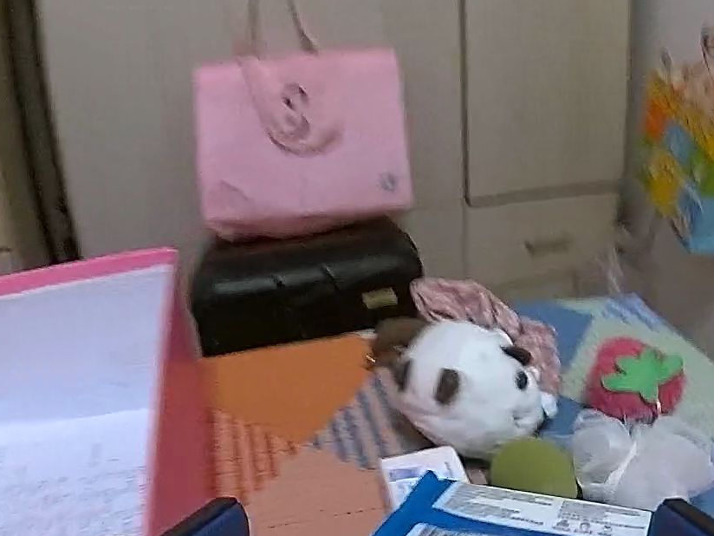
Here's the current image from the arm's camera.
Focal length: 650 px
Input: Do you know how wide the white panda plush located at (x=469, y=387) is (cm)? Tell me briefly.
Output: Approximately 7.2 cm.
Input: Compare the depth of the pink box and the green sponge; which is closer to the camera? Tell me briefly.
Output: the green sponge
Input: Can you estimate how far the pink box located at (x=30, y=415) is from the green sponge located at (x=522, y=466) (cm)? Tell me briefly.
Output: My estimate is 32.2 cm.
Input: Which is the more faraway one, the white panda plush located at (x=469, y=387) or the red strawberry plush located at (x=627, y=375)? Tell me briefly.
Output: The red strawberry plush is the more distant one.
